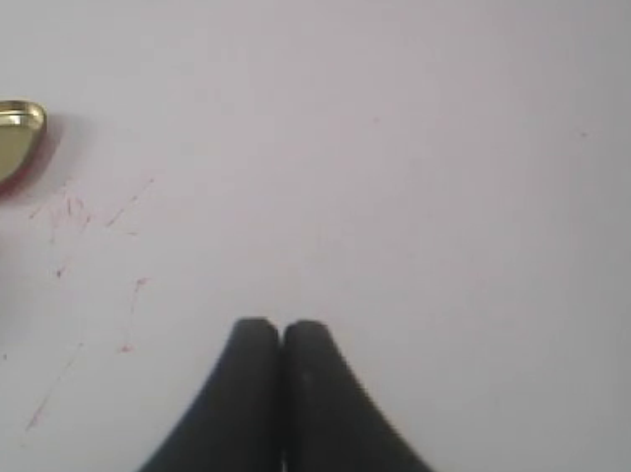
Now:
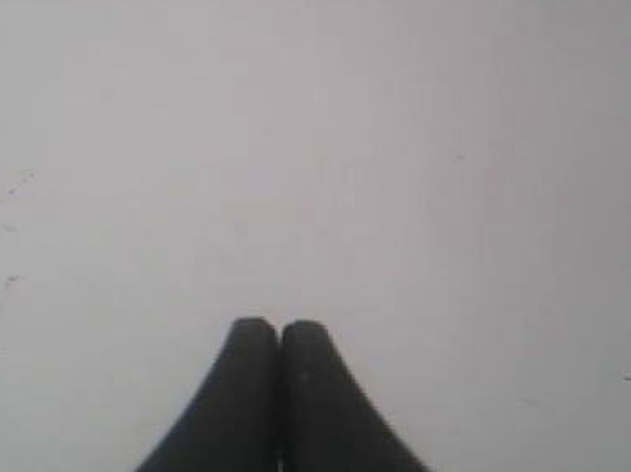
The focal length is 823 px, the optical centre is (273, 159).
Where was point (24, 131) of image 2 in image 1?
[140, 139]
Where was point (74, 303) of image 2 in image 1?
[200, 303]
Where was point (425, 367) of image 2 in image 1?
[559, 354]
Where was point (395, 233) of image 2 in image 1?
[517, 218]
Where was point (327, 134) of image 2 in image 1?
[438, 121]
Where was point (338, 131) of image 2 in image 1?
[450, 117]
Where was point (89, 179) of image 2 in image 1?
[205, 182]
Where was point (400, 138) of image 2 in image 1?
[515, 119]
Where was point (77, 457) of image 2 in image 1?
hidden
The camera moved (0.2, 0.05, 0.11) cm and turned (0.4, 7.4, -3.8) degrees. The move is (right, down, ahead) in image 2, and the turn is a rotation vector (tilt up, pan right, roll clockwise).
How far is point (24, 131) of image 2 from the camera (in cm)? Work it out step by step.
Same point in image 1: (140, 139)
Lens distortion: small
Without the rotation = (140, 139) rotated by (-0.4, -7.4, 3.8) degrees = (30, 132)
Parallax in x = 30 - 24 = 6 px, too small to triangulate
Estimated depth: about 44.8 cm
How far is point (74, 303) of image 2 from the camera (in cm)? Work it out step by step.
Same point in image 1: (200, 303)
Lens distortion: small
Without the rotation = (200, 303) rotated by (-0.4, -7.4, 3.8) degrees = (81, 303)
Parallax in x = 81 - 74 = 7 px, too small to triangulate
Estimated depth: about 34.8 cm
